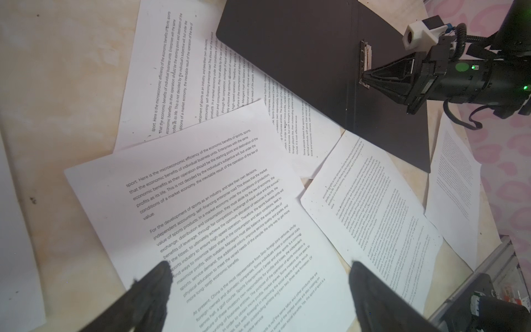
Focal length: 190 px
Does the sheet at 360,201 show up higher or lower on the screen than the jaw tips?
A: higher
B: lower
A
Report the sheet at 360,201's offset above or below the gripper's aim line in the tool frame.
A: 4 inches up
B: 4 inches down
B
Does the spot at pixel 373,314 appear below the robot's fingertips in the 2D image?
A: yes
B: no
A
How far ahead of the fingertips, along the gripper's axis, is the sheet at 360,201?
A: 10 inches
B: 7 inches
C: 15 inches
B
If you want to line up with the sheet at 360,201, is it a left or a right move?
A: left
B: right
B
